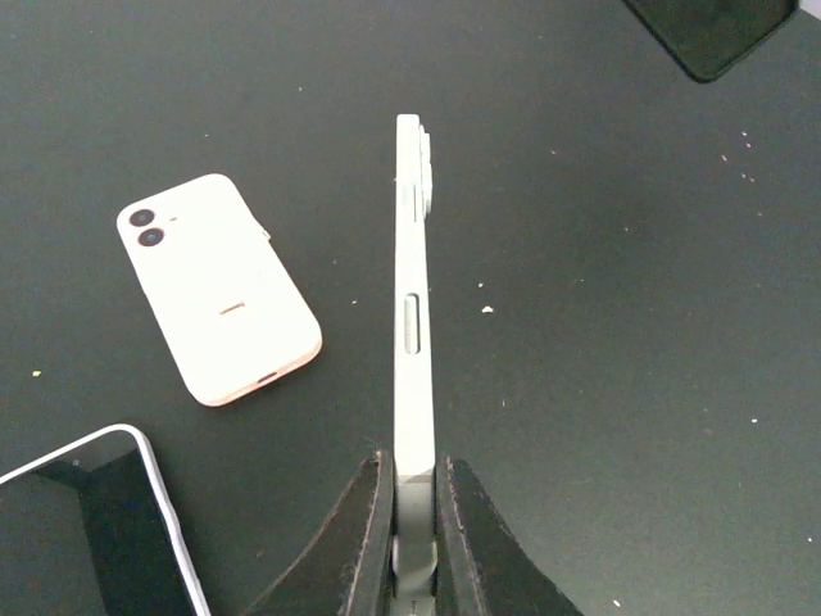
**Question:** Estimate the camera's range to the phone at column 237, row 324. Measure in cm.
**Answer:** It's 28.0 cm away.

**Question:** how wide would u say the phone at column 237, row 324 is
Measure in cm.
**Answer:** My estimate is 7.6 cm.

